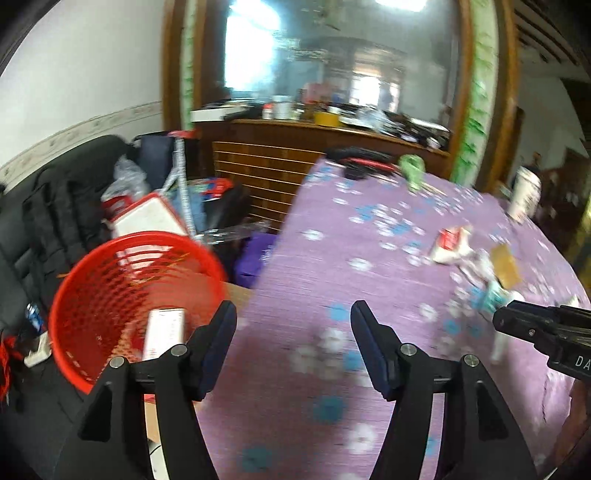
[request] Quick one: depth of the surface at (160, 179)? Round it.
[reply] In this image, the depth of the surface at (160, 179) is roughly 85 cm.
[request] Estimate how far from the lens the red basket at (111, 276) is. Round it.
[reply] In this image, the depth of the red basket at (111, 276) is roughly 22 cm.
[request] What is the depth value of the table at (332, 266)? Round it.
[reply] The table at (332, 266) sits 28 cm from the camera.
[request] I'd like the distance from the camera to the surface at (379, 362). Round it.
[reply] As far as I can tell, the surface at (379, 362) is 7 cm from the camera.
